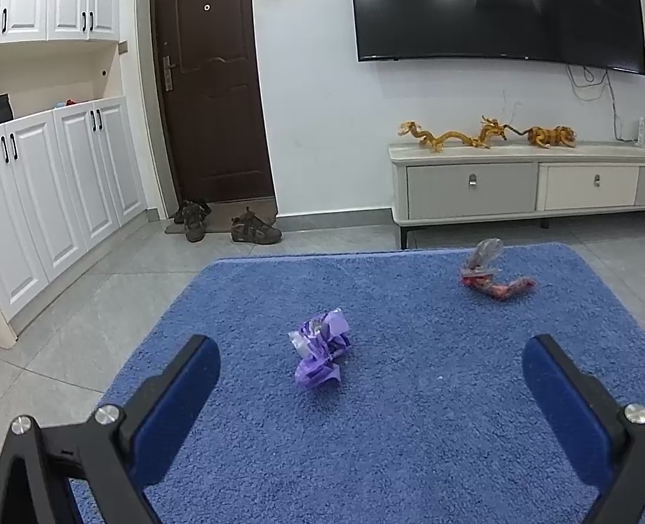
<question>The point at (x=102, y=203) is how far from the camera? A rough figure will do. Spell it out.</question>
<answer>six feet</answer>
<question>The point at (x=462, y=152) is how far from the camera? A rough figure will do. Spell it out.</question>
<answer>four feet</answer>
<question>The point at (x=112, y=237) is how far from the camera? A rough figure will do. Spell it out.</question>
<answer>seven feet</answer>
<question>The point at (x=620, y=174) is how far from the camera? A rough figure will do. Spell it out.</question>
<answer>four feet</answer>
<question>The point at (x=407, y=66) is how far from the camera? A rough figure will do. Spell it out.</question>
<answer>five feet</answer>
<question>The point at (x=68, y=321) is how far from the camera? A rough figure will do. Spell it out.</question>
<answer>four feet</answer>
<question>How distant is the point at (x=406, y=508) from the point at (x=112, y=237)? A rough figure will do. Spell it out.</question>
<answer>eight feet</answer>
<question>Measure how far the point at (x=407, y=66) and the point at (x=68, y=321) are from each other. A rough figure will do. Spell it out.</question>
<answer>six feet</answer>
